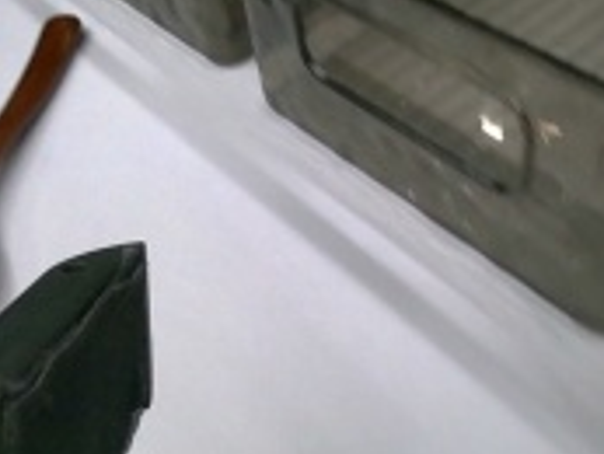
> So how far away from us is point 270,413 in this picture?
around 0.193 m
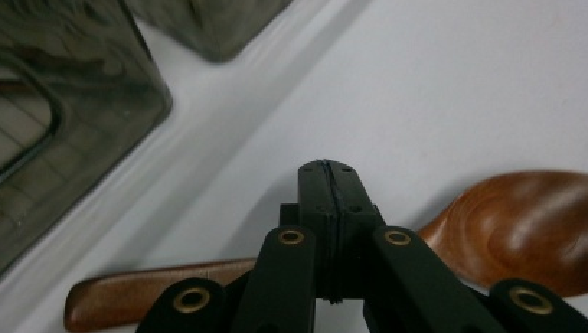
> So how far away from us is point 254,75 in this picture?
around 0.136 m
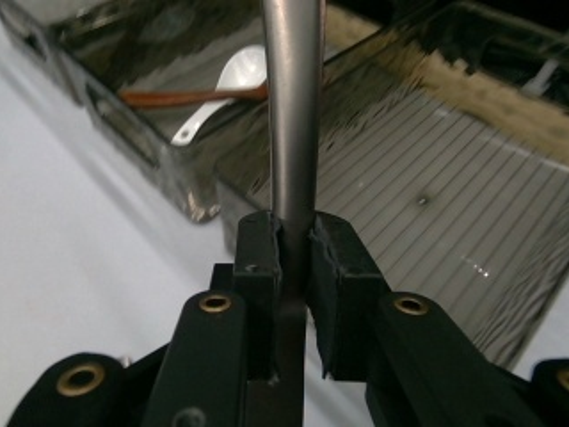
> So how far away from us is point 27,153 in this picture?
around 0.295 m
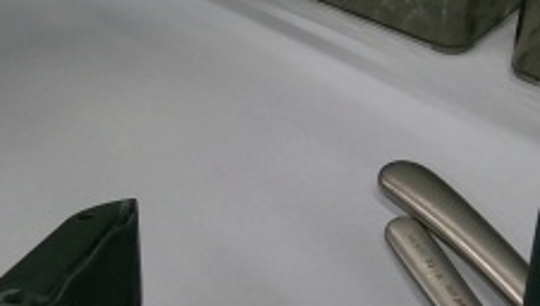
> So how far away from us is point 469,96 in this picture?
around 0.206 m
